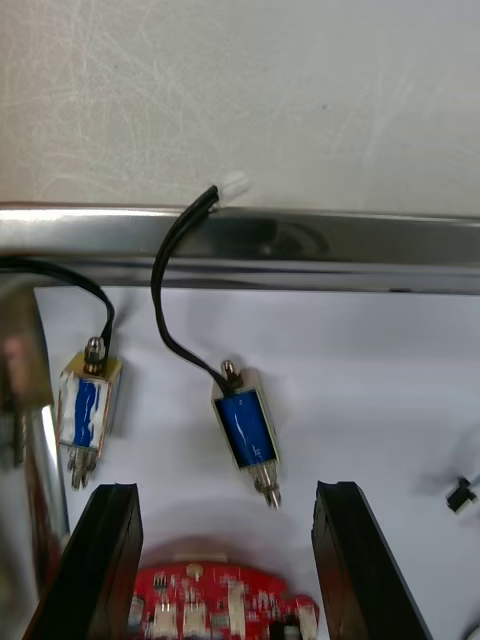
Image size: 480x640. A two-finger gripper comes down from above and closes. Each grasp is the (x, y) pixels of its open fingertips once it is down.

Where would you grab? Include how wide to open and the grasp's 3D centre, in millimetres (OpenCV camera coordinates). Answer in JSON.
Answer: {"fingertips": [[202, 455], [307, 413]], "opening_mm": 40, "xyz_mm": [8, 43, 137]}

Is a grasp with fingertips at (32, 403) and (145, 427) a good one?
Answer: Yes

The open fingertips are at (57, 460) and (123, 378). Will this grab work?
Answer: No

